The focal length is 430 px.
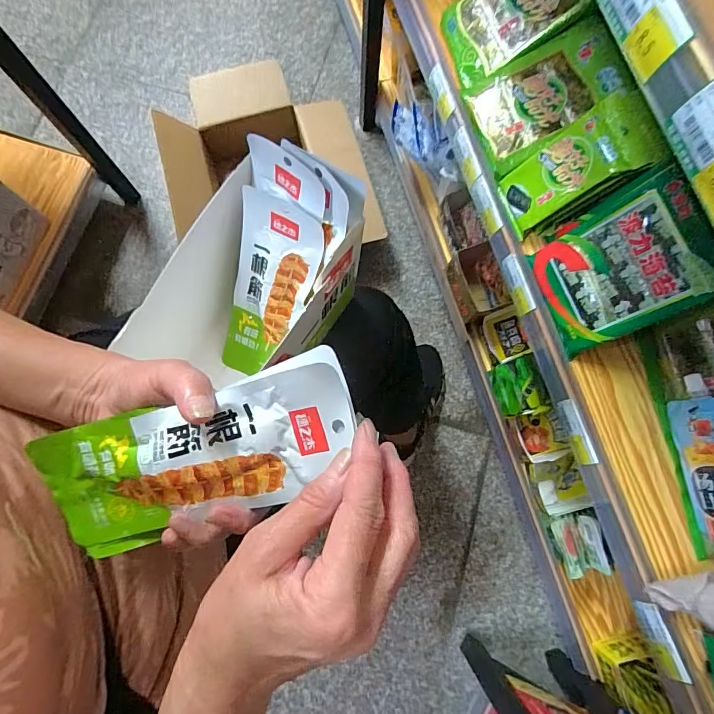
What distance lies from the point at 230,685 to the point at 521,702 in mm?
619

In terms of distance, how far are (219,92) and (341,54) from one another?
1.159 ft

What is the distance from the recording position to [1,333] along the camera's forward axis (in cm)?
29.5

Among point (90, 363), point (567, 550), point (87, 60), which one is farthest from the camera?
point (87, 60)

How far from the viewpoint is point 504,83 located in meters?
0.568

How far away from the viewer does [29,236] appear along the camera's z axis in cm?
82.2

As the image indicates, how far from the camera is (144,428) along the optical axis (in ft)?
0.802

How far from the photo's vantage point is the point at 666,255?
0.447 m

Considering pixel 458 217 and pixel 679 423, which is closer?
pixel 679 423

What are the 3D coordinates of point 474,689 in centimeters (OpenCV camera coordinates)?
(21.6, 60.9, 79.3)

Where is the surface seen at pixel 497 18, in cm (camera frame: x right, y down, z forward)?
(18.7, -44.9, 57.6)

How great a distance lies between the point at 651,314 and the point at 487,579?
60.3 cm

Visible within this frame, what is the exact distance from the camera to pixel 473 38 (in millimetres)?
593

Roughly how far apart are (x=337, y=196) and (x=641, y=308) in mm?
357

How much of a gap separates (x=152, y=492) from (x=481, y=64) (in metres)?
0.652

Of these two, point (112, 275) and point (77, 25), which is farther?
point (77, 25)

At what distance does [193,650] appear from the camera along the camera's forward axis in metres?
0.195

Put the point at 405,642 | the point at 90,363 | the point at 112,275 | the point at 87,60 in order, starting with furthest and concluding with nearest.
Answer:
the point at 87,60
the point at 112,275
the point at 405,642
the point at 90,363

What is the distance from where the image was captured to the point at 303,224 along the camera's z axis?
0.348m

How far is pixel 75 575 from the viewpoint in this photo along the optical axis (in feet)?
0.831

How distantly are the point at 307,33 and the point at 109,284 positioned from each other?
2.641ft

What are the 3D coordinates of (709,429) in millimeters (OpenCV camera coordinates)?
(377, 77, 463)

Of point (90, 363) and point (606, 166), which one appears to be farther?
point (606, 166)
